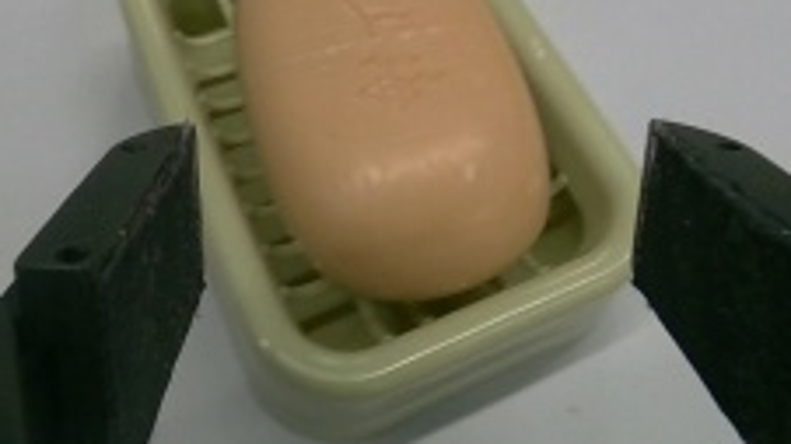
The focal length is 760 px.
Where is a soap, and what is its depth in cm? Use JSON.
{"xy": [397, 138], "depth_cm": 14.1}
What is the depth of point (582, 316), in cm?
14.8
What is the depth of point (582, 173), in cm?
16.3
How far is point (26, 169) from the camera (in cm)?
18.5
